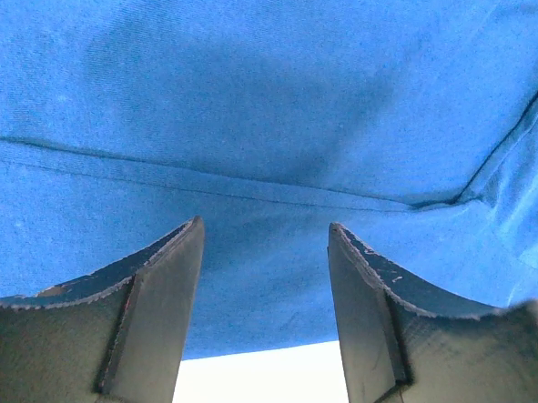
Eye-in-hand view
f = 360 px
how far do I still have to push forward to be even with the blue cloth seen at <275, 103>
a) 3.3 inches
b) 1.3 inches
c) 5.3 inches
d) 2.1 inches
d
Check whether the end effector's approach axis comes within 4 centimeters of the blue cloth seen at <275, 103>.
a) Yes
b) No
a
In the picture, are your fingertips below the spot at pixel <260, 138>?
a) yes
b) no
a
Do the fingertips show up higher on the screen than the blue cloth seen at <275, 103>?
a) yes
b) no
b
